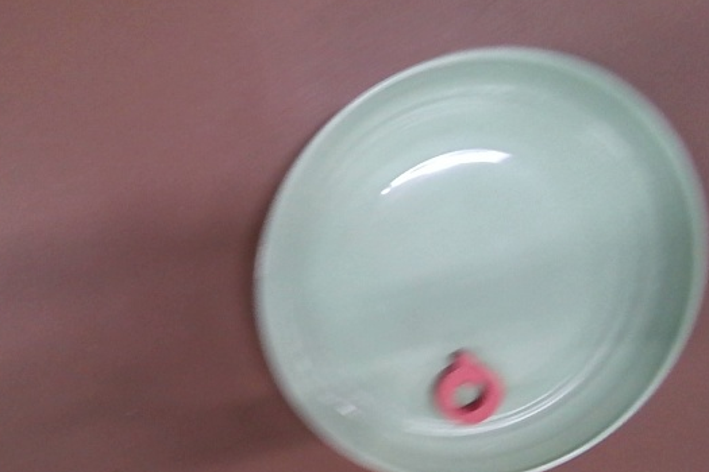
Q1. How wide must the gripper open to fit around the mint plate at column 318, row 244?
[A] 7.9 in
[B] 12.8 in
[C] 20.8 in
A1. A

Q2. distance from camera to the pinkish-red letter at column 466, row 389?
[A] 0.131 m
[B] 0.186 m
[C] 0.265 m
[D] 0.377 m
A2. C

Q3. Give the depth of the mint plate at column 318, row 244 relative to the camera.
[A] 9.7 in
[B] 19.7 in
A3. A

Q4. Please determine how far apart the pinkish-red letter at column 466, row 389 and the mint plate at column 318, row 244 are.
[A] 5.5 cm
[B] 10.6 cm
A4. B

